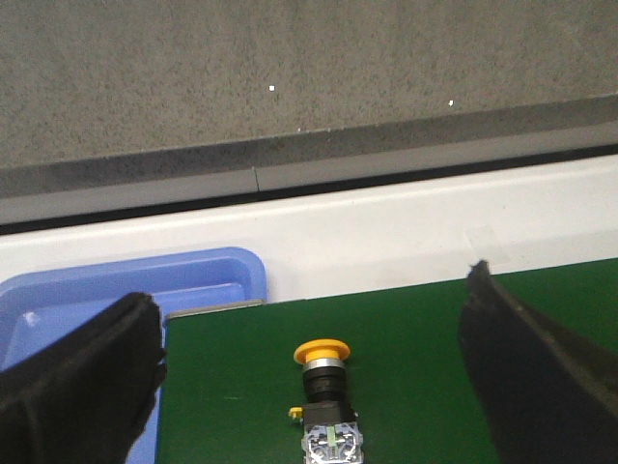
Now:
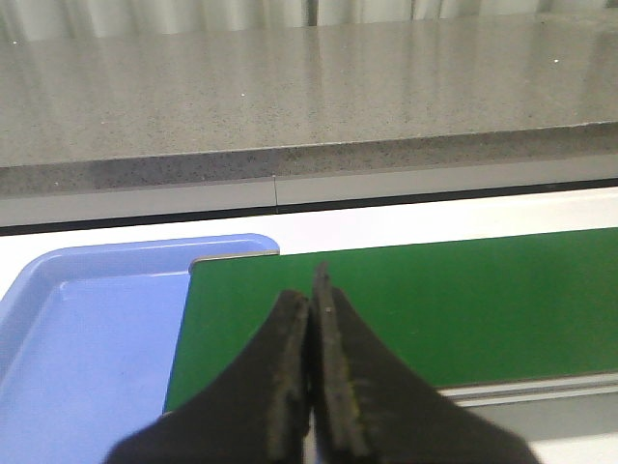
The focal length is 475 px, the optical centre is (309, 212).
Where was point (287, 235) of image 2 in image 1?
[272, 233]
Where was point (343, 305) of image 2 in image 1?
on the gripper
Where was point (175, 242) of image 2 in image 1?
[145, 262]
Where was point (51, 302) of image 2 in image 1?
[16, 337]
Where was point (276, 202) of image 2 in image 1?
[257, 188]
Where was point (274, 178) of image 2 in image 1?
[253, 169]
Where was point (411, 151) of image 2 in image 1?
[413, 133]
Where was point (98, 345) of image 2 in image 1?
hidden
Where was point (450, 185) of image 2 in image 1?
[455, 161]
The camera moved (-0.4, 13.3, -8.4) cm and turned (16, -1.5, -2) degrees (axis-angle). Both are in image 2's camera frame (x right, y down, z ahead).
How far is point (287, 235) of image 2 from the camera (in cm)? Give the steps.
Match in image 1: (272, 233)
Lens distortion: small
Without the rotation = (272, 233) rotated by (-16, 1.5, 2) degrees = (280, 370)
Shift in y = 370 - 235 = 135 px
Pixels from centre = 370 - 212 = 158 px
Depth = (focal length · move down - pixels from centre · move ahead) / shift = (475 · 13.3 - 158 · (-8.4)) / 135 = (6317.5 - (-1327.2)) / 135 = 7644.7 / 135 = 56.6 cm
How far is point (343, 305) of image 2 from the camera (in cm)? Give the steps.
Match in image 1: it moves with the camera, so can't triangulate
Estimated depth ≈ 10.2 cm
